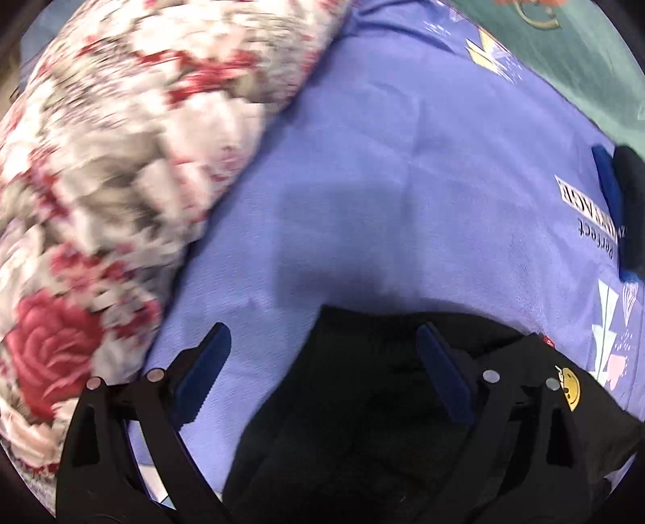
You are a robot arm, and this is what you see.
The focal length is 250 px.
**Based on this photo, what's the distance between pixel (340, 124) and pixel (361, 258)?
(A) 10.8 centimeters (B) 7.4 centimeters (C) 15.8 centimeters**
(A)

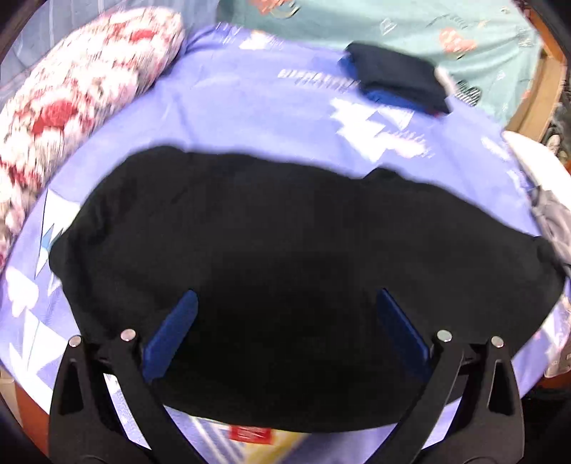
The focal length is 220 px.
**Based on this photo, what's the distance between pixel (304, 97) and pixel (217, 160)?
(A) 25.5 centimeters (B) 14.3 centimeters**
(A)

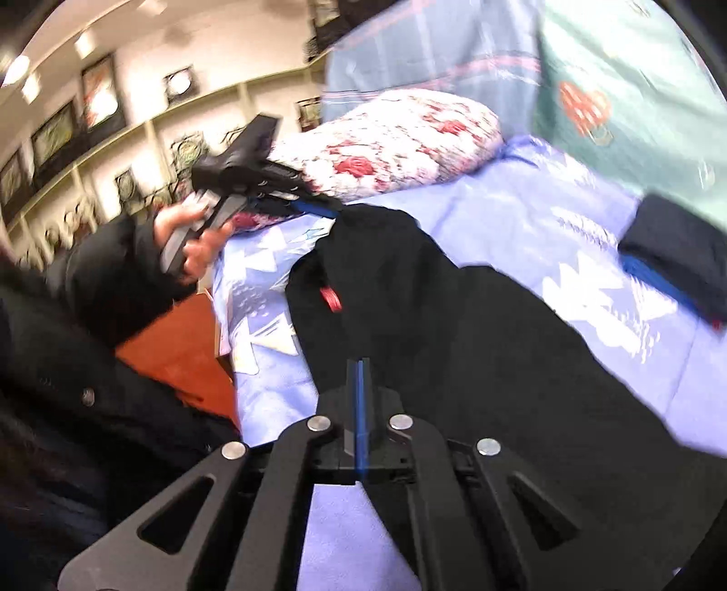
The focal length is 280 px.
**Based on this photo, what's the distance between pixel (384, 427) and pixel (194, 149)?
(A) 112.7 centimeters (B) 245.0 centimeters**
(B)

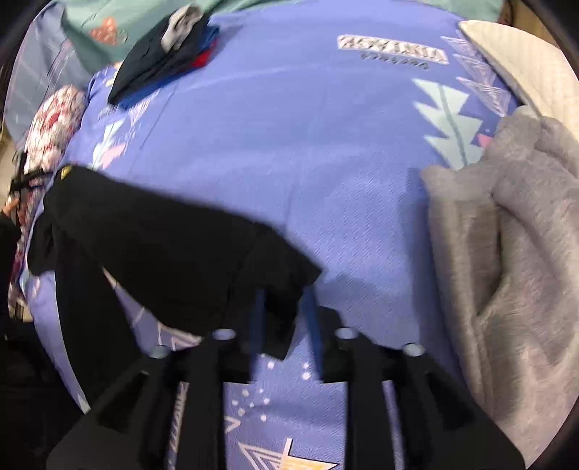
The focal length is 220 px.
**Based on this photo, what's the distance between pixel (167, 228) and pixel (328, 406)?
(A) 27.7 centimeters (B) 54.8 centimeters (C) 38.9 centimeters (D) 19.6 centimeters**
(D)

